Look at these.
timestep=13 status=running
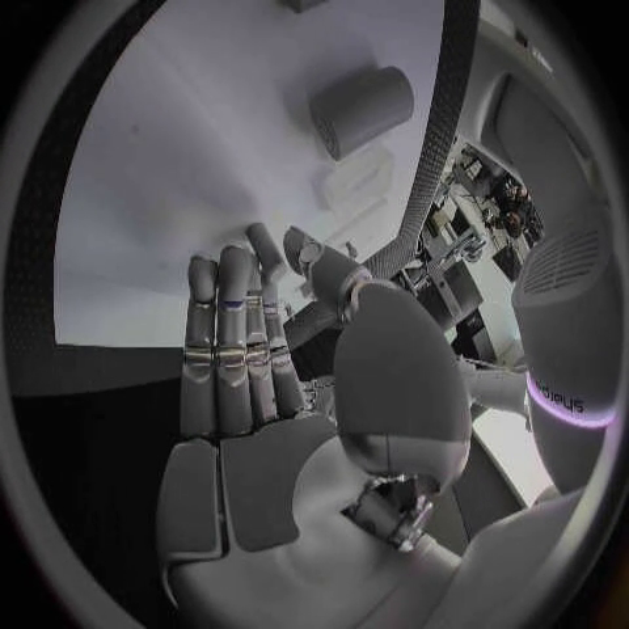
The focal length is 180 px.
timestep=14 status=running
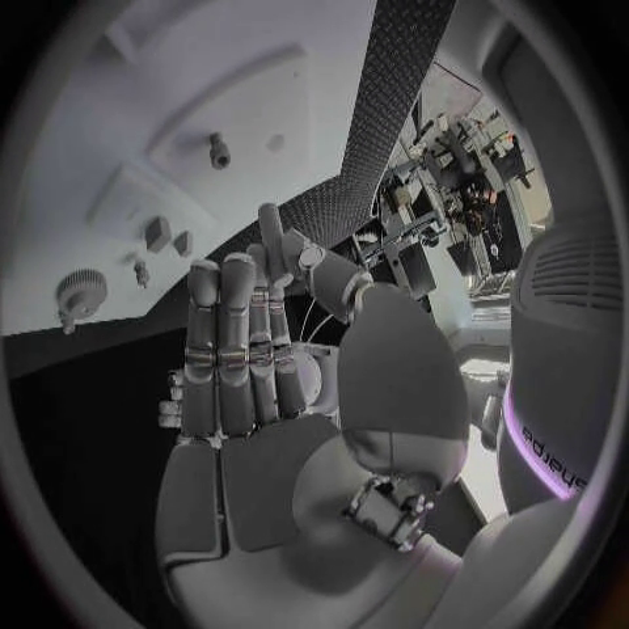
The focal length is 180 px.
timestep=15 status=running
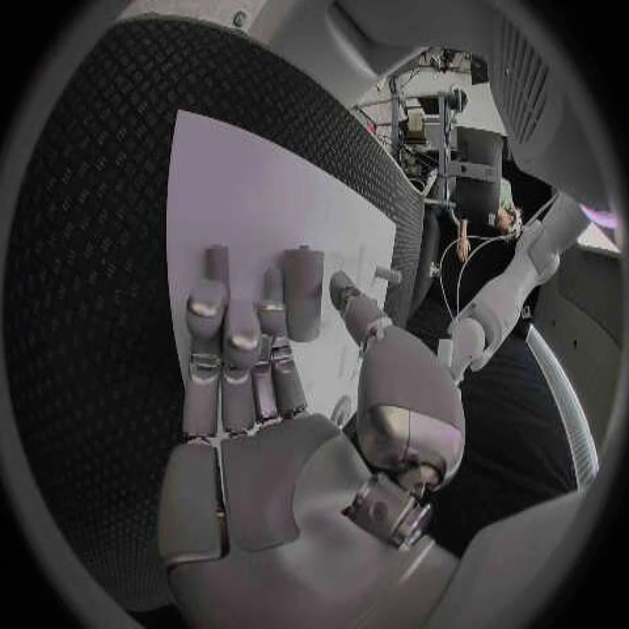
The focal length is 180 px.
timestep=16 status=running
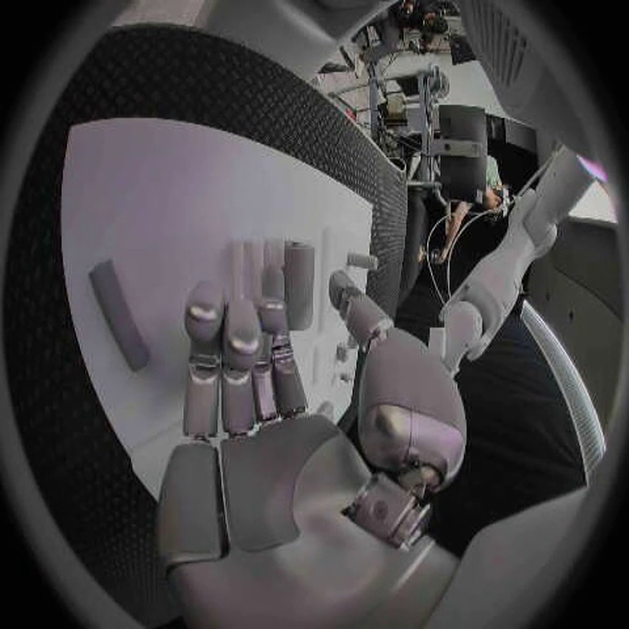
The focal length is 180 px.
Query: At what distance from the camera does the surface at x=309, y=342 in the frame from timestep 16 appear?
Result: roughly 0.221 m
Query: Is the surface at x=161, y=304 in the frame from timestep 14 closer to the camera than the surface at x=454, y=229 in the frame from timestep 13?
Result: yes
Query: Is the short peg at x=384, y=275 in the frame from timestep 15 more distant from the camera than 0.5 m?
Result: no
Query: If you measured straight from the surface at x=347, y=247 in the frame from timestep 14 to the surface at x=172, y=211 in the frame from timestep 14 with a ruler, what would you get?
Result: roughly 1.274 m
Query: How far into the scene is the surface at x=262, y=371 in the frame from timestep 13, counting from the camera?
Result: roughly 0.095 m
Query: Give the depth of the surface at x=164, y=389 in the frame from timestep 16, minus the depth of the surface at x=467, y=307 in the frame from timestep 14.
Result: -2.283 m
